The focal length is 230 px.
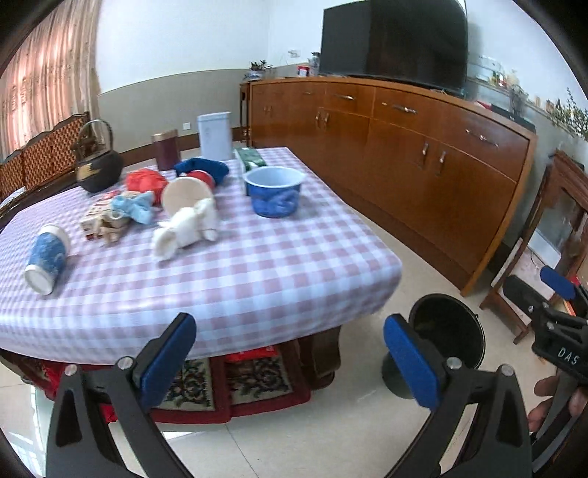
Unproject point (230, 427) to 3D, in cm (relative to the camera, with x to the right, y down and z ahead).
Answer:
(-14.3, 44.5, 42.5)

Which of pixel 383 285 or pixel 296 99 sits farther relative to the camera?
pixel 296 99

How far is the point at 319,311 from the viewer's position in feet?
0.765

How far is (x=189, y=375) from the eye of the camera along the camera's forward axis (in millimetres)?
426

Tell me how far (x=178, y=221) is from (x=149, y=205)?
4.91 inches

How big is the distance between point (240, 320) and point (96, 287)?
0.184m

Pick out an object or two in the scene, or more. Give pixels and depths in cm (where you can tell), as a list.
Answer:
- white crumpled wad [183,229]: 23.7 cm
- table [228,265]: 23.5 cm
- tipped paper cup [46,257]
- blue bowl [273,191]: 27.9 cm

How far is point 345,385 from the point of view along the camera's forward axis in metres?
0.529

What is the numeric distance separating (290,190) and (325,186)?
14.4 cm

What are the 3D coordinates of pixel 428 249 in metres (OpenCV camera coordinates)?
(0.668, -0.004, 0.915)

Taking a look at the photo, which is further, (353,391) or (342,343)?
(342,343)

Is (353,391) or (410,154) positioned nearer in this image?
(353,391)

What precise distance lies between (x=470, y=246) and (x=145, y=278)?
1044 mm

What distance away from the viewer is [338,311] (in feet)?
0.818

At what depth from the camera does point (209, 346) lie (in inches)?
8.53

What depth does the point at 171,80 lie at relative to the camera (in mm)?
1698

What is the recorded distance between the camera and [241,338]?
223 mm

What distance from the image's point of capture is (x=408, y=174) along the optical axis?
0.880 metres
